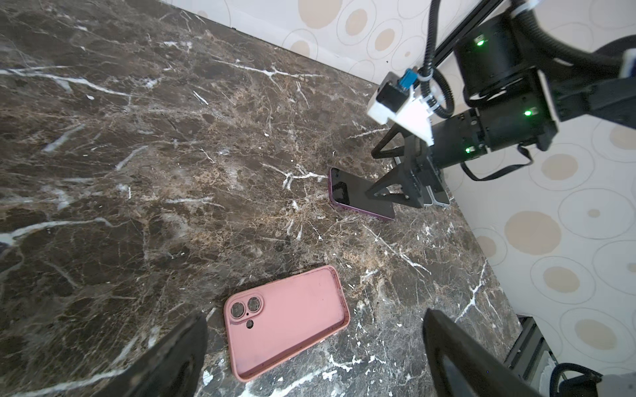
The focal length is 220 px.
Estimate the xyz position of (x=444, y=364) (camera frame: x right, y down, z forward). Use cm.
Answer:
(4.8, 5.7, 8.2)

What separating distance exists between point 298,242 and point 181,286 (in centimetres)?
14.3

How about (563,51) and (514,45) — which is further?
(514,45)

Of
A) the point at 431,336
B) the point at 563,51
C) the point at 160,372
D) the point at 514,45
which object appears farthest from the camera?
the point at 514,45

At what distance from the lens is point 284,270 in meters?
0.280

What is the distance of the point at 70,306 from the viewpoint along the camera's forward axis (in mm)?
175

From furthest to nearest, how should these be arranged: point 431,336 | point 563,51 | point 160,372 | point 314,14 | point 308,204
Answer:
point 314,14 > point 308,204 > point 563,51 > point 431,336 > point 160,372

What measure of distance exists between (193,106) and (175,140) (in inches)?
2.49

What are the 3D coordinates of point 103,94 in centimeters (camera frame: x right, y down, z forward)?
(-24.4, -11.3, 25.6)

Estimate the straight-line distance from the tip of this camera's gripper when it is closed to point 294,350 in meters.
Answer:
0.184

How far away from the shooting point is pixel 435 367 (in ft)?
0.283

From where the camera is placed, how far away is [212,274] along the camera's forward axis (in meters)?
0.236

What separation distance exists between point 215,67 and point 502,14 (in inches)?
15.05

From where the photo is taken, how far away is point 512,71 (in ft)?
0.753

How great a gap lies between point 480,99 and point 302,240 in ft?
0.901

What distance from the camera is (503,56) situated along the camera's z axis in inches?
9.05

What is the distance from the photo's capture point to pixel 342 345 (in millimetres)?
277

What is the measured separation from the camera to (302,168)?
37.1 centimetres

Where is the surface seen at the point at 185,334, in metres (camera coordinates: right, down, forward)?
(-0.046, 0.046, 0.079)

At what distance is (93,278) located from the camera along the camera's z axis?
0.188m

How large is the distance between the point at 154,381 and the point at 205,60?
415 mm

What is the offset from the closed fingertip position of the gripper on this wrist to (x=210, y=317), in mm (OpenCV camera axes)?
(-102, 58, 126)

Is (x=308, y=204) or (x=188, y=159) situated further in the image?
(x=308, y=204)

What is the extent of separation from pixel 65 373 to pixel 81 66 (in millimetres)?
293

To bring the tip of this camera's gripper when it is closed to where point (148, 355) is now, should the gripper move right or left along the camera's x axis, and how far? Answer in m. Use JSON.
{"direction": "left", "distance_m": 0.052}

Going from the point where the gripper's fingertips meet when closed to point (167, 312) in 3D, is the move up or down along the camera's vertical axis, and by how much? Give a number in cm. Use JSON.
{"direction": "down", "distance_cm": 4.7}

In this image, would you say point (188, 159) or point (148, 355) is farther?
point (188, 159)
